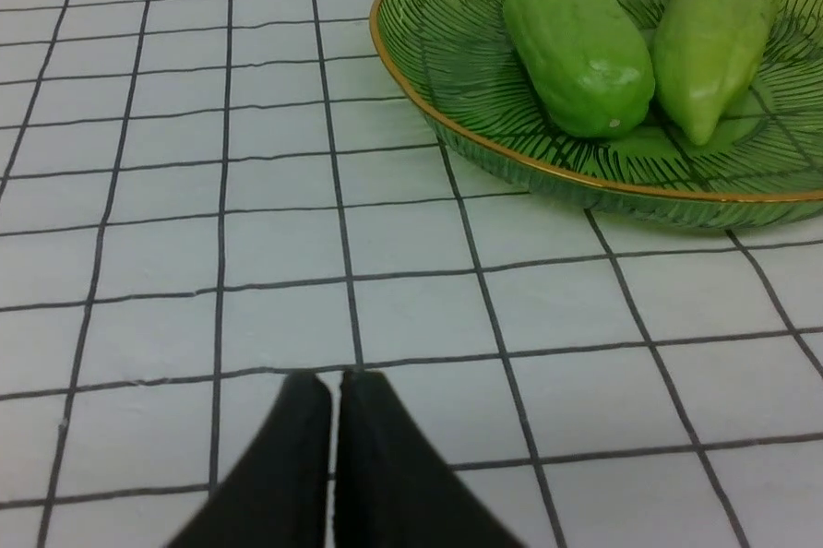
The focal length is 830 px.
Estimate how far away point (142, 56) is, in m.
0.435
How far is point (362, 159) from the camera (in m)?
0.360
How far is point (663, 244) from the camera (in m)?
0.311
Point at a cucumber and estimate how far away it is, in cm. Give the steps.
Position in the image: (577, 39)
Opposite edges: (529, 76), (625, 12)
Size in the image = sqrt((625 - 529)**2 + (76 - 12)**2) = 115 px
Actual size ~ 4.6 cm
Distance = focal length * actual size / size in the image = 830 * 4.6 / 115 = 33.2 cm
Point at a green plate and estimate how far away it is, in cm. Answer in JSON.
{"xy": [803, 154], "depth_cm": 34.2}
